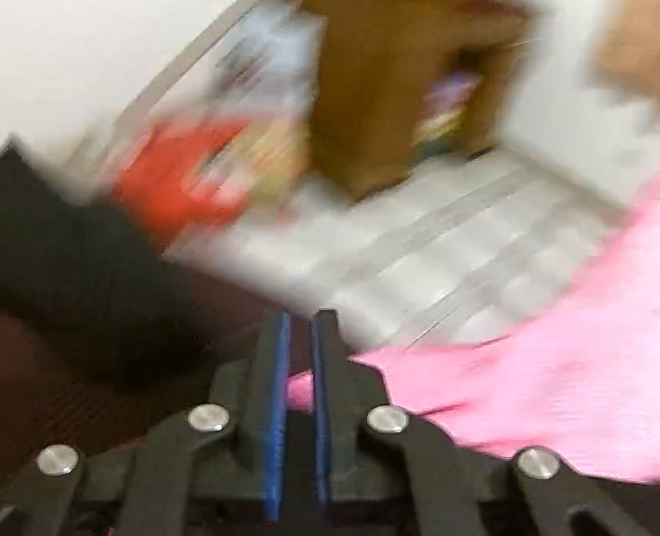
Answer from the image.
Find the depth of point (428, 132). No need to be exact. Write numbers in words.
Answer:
One hundred eighty centimetres
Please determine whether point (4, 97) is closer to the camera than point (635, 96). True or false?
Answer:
True
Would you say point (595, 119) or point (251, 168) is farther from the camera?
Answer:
Point (595, 119)
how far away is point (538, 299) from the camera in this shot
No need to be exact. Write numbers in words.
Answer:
One hundred forty-eight centimetres
